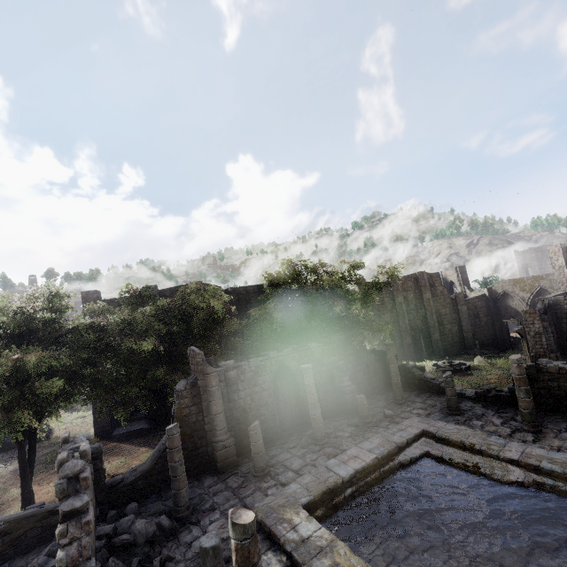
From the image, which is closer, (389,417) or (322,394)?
(389,417)

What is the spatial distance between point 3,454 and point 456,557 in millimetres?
30262

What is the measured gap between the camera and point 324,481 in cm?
1092

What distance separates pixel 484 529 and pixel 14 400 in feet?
57.6

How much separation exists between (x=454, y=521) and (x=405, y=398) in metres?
10.8

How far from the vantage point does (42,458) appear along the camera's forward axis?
21031 millimetres

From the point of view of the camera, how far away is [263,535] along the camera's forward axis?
30.5 ft

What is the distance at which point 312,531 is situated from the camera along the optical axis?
870cm

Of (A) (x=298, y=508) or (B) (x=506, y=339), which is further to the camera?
(B) (x=506, y=339)

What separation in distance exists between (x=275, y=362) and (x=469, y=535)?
35.4ft

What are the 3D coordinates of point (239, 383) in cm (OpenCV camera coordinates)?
(-239, 544, 1548)

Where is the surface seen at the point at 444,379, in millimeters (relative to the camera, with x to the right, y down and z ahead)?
(9017, 5391, 15898)

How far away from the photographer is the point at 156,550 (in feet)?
30.3

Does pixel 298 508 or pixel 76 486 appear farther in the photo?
pixel 298 508

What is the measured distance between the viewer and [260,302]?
133 feet

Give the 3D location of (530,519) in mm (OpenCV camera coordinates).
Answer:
(7425, 7105, 8531)

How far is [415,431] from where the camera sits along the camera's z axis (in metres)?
13.7

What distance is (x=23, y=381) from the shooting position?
1479cm

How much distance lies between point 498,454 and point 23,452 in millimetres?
22025

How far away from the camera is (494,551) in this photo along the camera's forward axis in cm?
771

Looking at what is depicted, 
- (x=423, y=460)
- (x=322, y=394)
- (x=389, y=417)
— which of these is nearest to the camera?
(x=423, y=460)

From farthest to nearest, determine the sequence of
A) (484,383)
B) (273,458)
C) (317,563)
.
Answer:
(484,383) > (273,458) > (317,563)

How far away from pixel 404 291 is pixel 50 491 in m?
41.5
